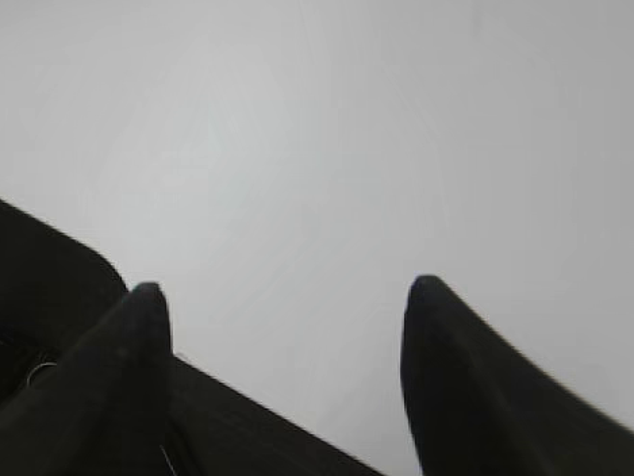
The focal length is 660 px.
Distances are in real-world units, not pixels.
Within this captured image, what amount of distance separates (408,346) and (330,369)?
19.7 cm

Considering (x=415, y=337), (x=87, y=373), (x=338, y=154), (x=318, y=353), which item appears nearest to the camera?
(x=87, y=373)

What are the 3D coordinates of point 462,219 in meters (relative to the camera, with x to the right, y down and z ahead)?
(0.073, -0.009, 0.333)

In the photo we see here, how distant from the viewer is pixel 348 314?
1.044 feet

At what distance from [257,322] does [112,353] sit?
0.735 ft

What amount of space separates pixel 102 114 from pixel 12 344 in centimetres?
67.0

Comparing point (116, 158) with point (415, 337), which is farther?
point (116, 158)

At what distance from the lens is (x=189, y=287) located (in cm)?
31.7

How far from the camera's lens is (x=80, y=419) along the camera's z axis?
77mm

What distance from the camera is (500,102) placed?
0.351 metres

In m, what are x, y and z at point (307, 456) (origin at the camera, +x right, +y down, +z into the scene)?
(-0.014, 0.311, 0.978)

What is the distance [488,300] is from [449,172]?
6.7 cm

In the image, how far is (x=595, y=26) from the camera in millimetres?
366

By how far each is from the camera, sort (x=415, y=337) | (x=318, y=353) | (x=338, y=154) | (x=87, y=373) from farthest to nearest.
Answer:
(x=338, y=154), (x=318, y=353), (x=415, y=337), (x=87, y=373)

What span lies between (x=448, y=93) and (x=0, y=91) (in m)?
0.233

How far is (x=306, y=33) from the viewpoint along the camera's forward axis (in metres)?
0.354

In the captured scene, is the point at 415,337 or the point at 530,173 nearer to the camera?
the point at 415,337

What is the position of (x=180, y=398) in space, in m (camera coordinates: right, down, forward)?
(-0.199, 0.232, 0.982)

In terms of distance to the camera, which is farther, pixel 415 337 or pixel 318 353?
pixel 318 353

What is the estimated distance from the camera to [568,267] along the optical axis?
0.331 metres

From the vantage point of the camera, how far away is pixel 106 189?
0.325 m

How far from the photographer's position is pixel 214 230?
324 millimetres

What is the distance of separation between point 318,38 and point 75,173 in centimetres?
14.6
